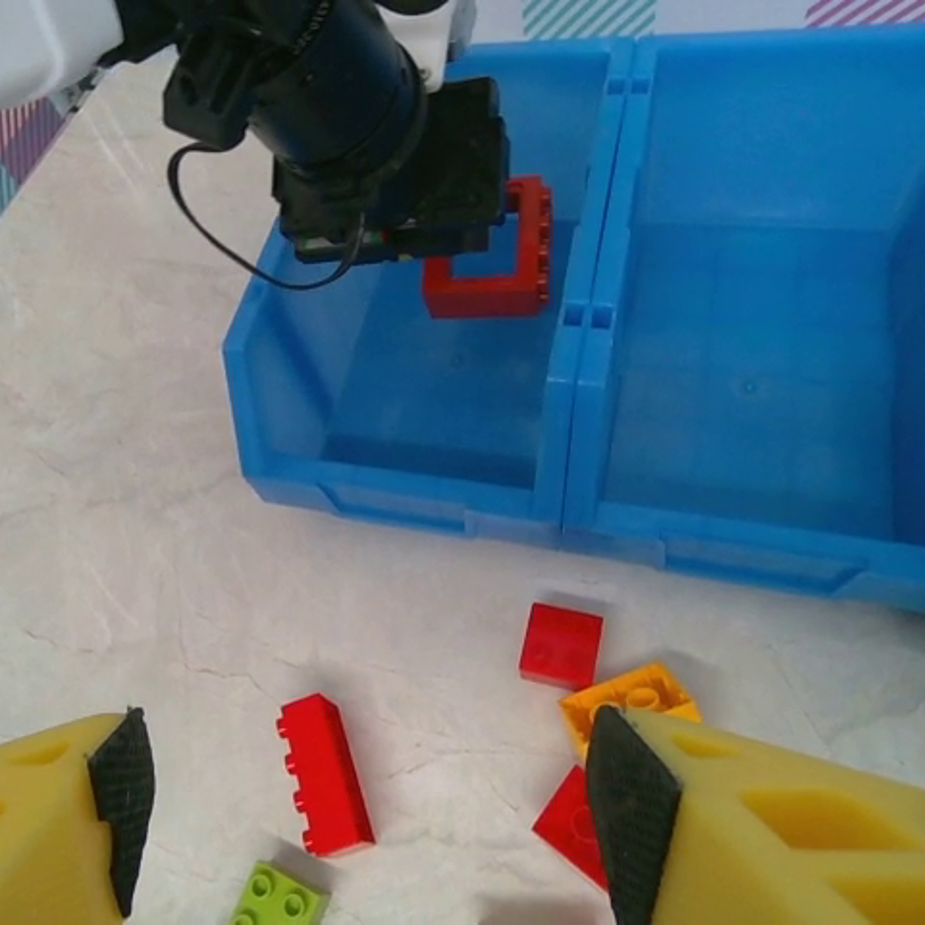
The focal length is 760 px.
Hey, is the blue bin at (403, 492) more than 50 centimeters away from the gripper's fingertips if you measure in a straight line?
no
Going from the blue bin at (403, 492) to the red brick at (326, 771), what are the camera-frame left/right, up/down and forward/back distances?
left: 3.4 centimeters, down: 11.7 centimeters, back: 2.6 centimeters
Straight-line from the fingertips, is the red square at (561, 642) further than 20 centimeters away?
yes
